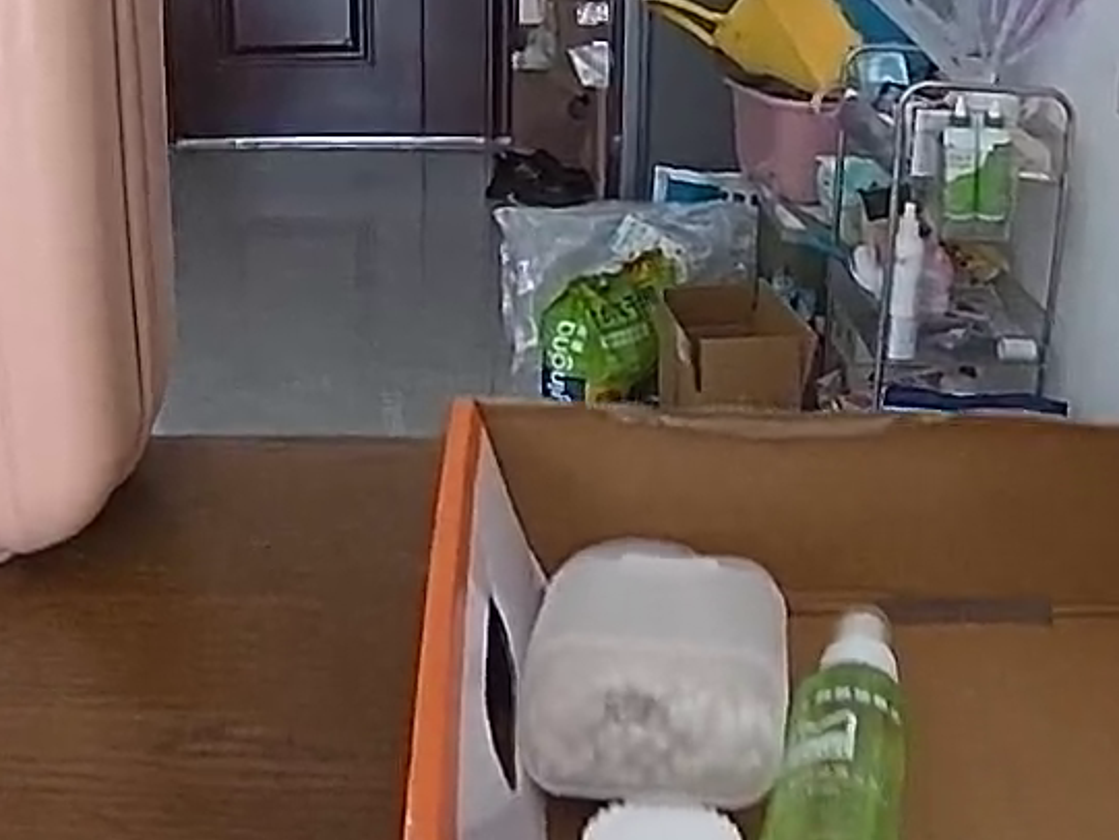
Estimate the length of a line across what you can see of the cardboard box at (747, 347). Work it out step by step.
Physical span ≈ 23.1 cm
Endpoints: (660, 347), (811, 347)
Apparent span = 811 − 660 = 151 px
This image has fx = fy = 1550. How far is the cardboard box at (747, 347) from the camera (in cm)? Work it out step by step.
Depth = focal length × physical span ÷ apparent span = 1550 × 23.1 ÷ 151 = 237.1 cm
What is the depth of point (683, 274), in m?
2.698
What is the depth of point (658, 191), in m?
3.001
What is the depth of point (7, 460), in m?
0.486
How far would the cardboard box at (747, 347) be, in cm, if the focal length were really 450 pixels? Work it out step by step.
Depth = focal length × physical span ÷ apparent span = 450 × 23.1 ÷ 151 = 68.8 cm
